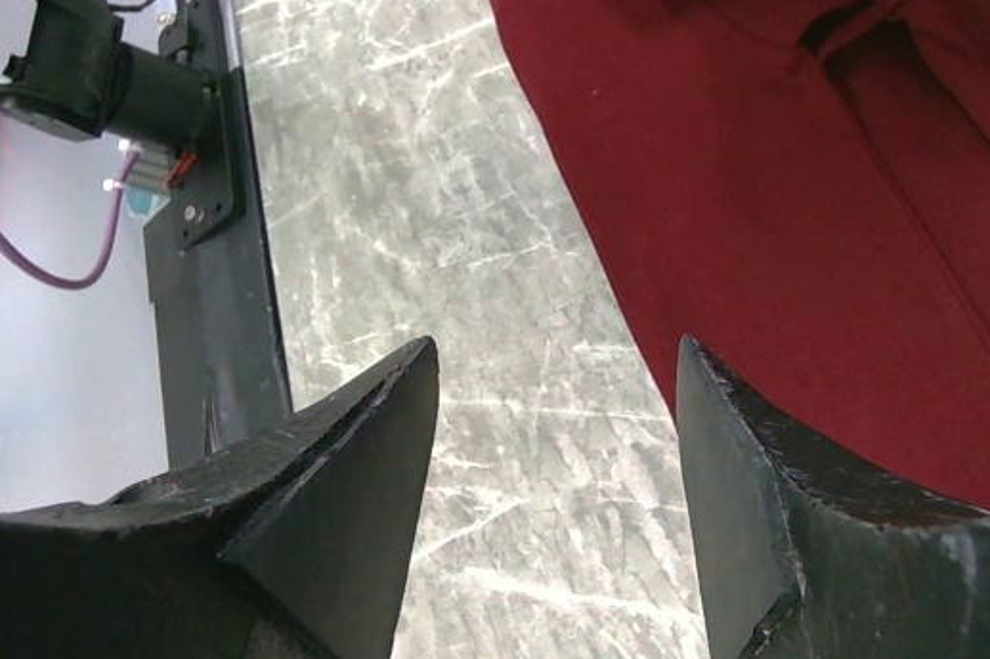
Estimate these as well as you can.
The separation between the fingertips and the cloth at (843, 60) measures 20.2 cm.
